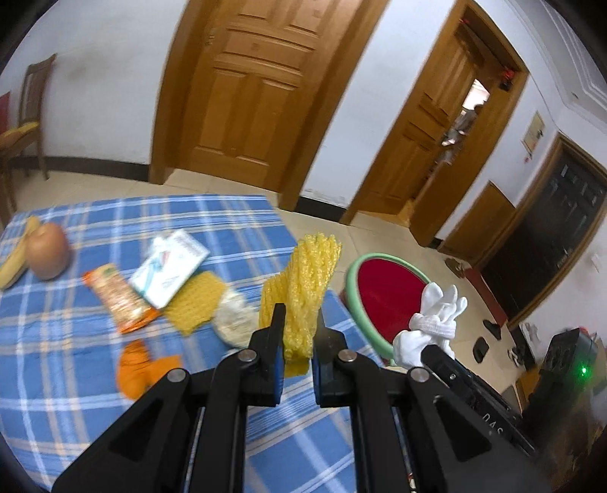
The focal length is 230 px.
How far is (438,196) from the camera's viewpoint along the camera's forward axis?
5.925 ft

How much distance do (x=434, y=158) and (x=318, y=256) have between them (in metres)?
2.290

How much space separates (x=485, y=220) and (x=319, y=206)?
5.655 ft

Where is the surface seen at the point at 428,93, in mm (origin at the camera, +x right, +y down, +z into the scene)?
(947, -1174, 1240)

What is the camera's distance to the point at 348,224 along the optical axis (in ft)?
5.441

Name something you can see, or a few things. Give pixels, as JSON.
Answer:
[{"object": "flat yellow foam net", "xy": [197, 300]}, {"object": "apple", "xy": [48, 250]}, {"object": "yellow foam fruit net", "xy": [309, 288]}]

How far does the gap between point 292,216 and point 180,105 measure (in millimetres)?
1019

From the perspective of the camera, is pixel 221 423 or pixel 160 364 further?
pixel 160 364

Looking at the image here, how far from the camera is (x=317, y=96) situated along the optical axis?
45.14 inches

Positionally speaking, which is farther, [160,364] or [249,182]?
[249,182]

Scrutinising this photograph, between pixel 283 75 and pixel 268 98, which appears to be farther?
pixel 268 98

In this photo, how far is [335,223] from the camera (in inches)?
63.54

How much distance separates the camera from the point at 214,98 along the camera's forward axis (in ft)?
3.711

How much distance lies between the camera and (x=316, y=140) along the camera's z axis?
47.18 inches

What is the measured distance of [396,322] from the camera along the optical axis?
390 mm

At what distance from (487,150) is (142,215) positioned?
2164 millimetres

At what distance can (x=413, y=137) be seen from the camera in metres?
1.536

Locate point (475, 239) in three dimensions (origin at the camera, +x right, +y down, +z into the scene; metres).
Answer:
(1.842, -0.122, 1.956)
